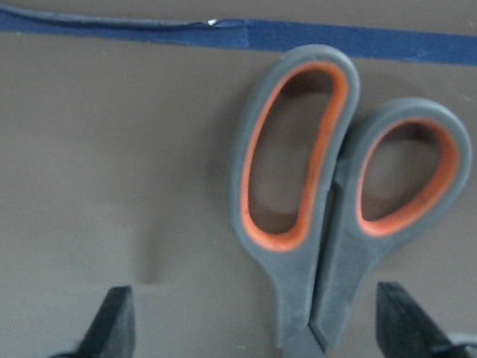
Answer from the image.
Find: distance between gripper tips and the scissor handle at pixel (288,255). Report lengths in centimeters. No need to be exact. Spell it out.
two centimetres
